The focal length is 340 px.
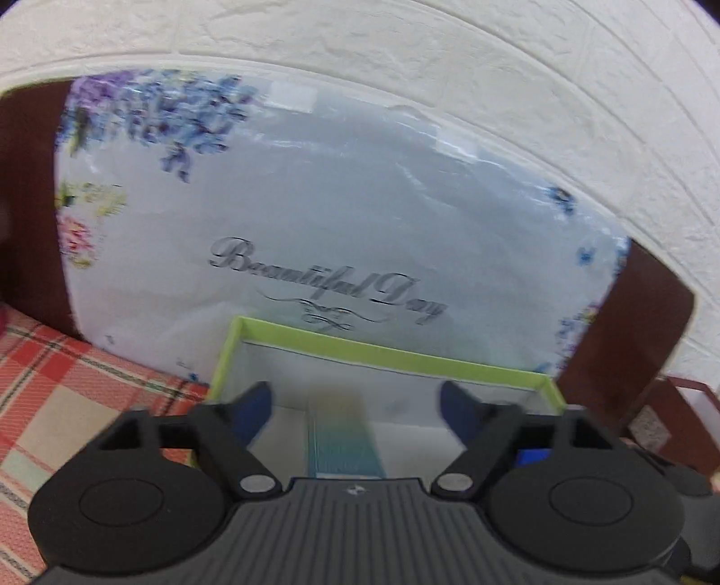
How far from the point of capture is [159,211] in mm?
199

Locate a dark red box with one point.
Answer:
(675, 418)

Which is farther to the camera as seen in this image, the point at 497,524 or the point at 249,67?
the point at 249,67

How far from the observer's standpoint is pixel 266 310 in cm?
24.4

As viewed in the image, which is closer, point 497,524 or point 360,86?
point 497,524

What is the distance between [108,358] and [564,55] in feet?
1.56

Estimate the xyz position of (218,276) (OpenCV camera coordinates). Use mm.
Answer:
(-99, -21, 228)

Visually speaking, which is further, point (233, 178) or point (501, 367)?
point (501, 367)

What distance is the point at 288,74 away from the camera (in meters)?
0.18

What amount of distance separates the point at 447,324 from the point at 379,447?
121 millimetres

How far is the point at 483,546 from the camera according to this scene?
4.2 cm

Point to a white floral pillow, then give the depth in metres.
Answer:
[315, 216], 0.209 metres

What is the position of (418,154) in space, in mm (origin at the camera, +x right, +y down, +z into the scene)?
(39, -93, 190)

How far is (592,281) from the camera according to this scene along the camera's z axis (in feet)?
0.77

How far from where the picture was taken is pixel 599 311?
0.827ft

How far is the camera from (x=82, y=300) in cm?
23.5

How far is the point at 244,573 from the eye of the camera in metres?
0.04

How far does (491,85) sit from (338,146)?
0.397 ft

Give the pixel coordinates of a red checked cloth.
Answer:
[68,396]

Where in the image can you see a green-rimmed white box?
[386, 356]

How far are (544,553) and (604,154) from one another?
0.972ft
